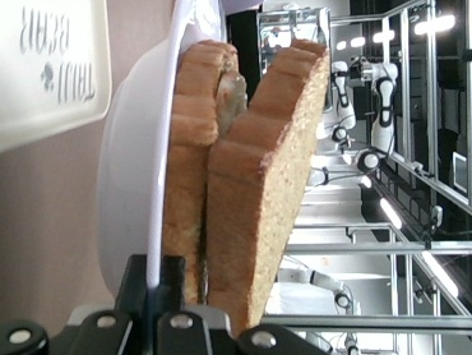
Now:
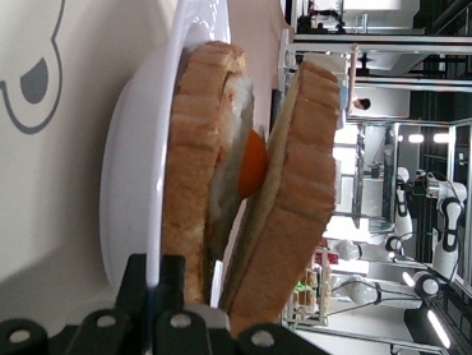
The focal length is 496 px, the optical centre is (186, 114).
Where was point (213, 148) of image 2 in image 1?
moved
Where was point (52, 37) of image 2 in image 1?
out of view
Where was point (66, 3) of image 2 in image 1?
out of view
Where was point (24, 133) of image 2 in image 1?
out of view
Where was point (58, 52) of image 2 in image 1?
out of view
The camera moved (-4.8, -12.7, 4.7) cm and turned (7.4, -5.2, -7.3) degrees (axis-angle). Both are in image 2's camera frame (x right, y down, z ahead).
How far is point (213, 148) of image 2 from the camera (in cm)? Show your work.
In image 1: it moved, so can't triangulate
Estimated depth ~ 15.9 cm
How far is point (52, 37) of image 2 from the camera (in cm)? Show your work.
In image 1: out of view, so can't triangulate
Estimated depth ~ 16.9 cm
